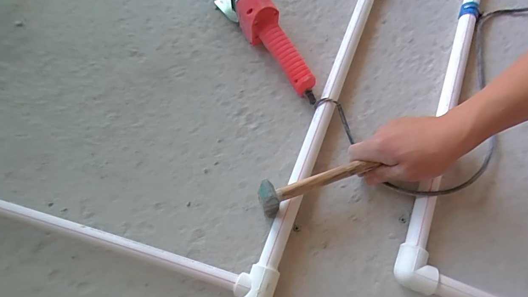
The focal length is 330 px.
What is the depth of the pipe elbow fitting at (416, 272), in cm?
42.1
